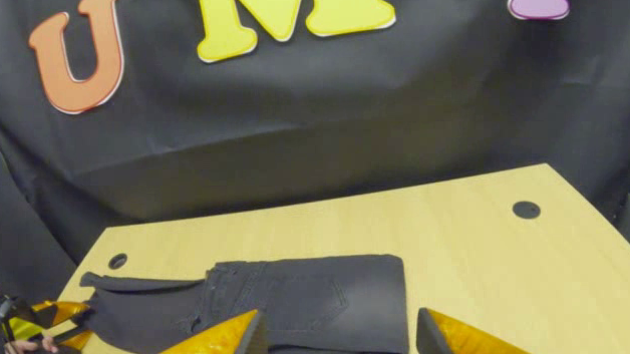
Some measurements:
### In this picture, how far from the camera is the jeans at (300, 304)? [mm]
396mm

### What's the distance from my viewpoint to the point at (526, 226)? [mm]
459mm

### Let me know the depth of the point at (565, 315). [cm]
28.7cm

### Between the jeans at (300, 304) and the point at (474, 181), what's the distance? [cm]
45.4cm

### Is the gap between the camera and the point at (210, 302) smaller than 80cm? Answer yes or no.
yes

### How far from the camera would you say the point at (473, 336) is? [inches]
4.1in

